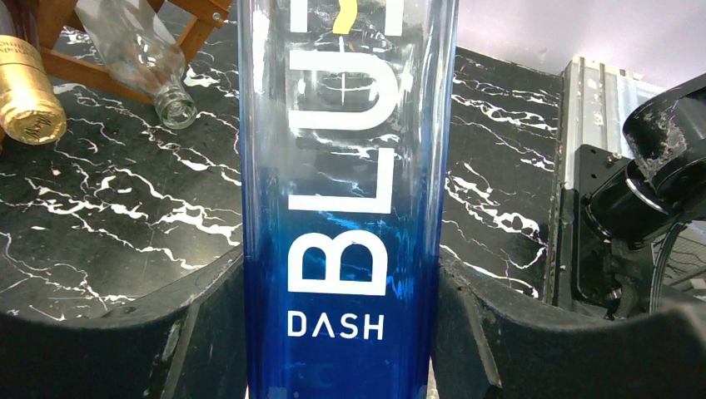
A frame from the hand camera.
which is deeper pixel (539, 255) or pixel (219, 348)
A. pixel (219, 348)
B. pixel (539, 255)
B
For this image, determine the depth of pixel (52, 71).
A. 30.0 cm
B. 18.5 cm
A
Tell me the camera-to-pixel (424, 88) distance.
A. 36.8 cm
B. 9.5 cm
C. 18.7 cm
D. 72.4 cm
B
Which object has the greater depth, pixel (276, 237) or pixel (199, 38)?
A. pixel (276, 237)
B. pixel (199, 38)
B
